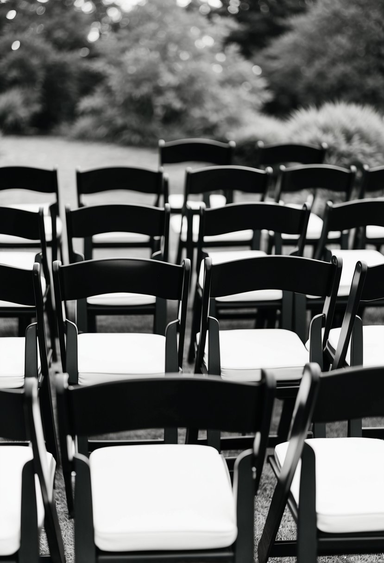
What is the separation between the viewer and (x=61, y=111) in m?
14.0

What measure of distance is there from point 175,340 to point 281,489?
2.48ft

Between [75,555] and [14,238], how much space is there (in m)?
2.61

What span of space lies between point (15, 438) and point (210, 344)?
3.35 feet

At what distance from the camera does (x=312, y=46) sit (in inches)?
619

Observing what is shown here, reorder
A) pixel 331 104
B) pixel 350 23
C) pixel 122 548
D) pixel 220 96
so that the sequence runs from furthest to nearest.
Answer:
pixel 350 23 → pixel 220 96 → pixel 331 104 → pixel 122 548

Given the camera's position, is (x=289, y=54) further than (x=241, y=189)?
Yes

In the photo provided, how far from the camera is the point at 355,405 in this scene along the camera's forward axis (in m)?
1.53

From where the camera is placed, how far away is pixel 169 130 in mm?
11469

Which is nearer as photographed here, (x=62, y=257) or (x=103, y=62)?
(x=62, y=257)

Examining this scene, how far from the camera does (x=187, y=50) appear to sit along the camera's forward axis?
11484 mm

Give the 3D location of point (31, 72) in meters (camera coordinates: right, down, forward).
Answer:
(-3.72, -4.86, 13.37)

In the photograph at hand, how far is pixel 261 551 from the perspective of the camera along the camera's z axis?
184 centimetres

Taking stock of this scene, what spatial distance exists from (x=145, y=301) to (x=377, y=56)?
14.3 metres

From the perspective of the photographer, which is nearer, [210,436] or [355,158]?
[210,436]

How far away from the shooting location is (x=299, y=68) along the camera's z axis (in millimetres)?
16172

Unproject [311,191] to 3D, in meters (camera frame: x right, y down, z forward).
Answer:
(1.31, -0.99, 6.36)

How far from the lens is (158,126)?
11383 mm

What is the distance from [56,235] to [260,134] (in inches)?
214

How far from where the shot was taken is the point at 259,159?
514cm

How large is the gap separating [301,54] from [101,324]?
1409cm

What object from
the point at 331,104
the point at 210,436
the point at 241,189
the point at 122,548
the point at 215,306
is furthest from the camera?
the point at 331,104

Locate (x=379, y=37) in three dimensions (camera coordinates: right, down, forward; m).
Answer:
(4.78, -6.23, 14.67)
